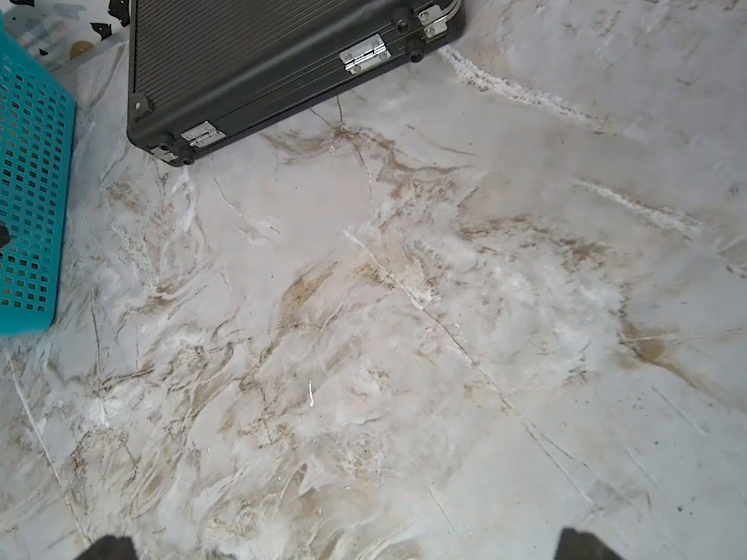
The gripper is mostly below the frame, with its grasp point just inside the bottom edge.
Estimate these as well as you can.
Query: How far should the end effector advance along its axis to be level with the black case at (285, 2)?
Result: 32.2 cm
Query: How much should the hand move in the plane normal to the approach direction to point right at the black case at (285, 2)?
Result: Left: 5.0 cm, up: 12.6 cm
